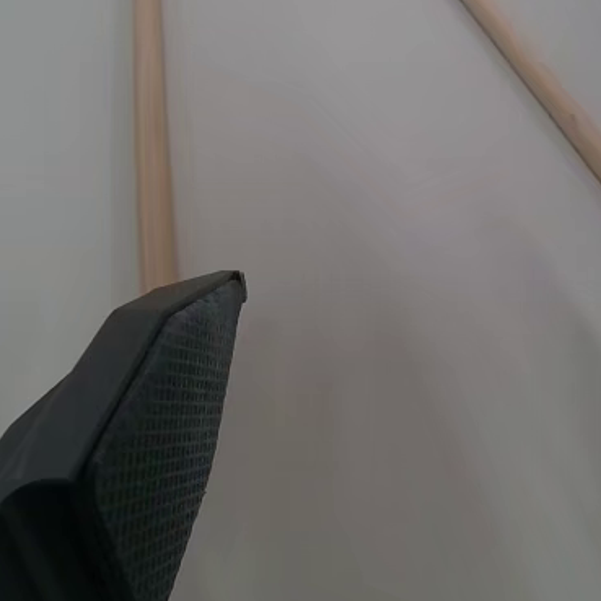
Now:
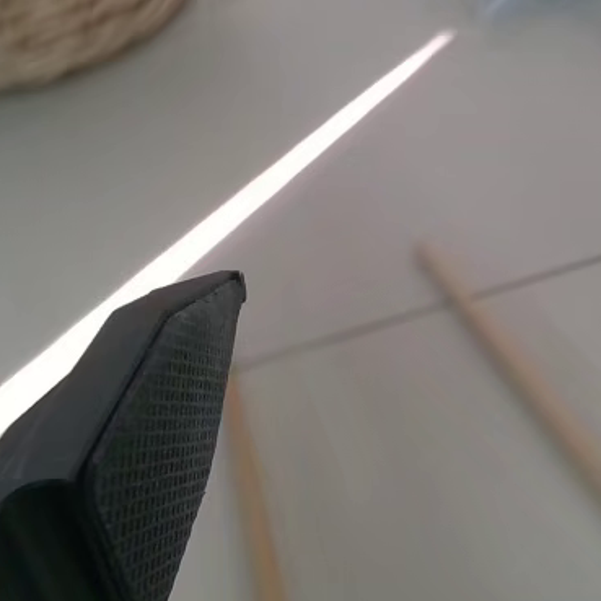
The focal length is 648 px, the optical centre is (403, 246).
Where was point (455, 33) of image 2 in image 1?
out of view
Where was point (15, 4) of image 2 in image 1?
out of view
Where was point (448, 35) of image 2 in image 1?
out of view
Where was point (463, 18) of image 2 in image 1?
out of view
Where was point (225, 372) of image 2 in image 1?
on the gripper
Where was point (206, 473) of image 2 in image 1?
on the gripper
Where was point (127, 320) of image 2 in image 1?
on the gripper
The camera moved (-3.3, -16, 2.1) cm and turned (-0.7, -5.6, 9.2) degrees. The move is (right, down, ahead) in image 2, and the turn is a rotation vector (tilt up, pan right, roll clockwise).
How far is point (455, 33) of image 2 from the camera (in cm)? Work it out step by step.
In image 1: out of view, so can't triangulate
Estimated depth ≈ 33.9 cm
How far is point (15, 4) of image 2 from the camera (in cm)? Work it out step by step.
In image 1: out of view, so can't triangulate
Estimated depth ≈ 29.8 cm
